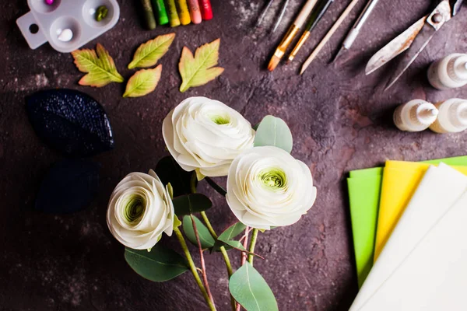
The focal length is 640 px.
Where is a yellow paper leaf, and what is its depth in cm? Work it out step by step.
Position in the image: (199, 65)
Edge pixels: (180, 91), (219, 39)
Span in pixels = sqrt((219 - 180)^2 + (91 - 39)^2) = 65 px
True span: about 5.7 cm
Distance from the camera = focal length * true span / span in pixels = 640 * 5.7 / 65 = 56.1 cm
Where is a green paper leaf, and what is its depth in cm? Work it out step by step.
Position in the image: (156, 263)
Edge pixels: (124, 258), (187, 268)
Span in pixels = sqrt((187 - 124)^2 + (268 - 258)^2) = 64 px
True span: about 4.7 cm
Distance from the camera = focal length * true span / span in pixels = 640 * 4.7 / 64 = 47.0 cm
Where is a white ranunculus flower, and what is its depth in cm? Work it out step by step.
Position in the image: (206, 135)
Edge pixels: (163, 127), (252, 145)
Span in pixels = sqrt((252 - 163)^2 + (145 - 127)^2) = 91 px
True span: about 5.7 cm
Distance from the camera = focal length * true span / span in pixels = 640 * 5.7 / 91 = 40.1 cm
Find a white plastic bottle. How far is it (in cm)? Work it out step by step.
Position in the image: (415, 115)
Edge pixels: (394, 120), (437, 110)
Span in pixels = sqrt((437 - 394)^2 + (120 - 110)^2) = 44 px
True span: about 3.8 cm
Distance from the camera = focal length * true span / span in pixels = 640 * 3.8 / 44 = 55.3 cm
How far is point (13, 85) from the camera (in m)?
0.55
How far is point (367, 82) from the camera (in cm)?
56.4
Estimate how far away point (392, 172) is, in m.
0.55
